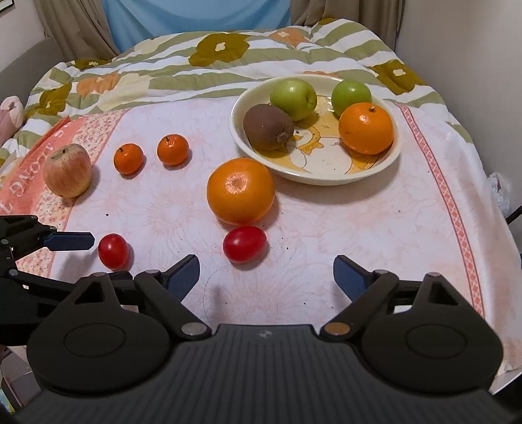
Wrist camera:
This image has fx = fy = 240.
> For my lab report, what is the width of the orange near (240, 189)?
0.056 m
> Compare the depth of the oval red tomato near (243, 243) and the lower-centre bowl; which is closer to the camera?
the oval red tomato
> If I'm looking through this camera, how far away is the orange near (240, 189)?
0.188 m
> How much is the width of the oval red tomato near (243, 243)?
0.035 m
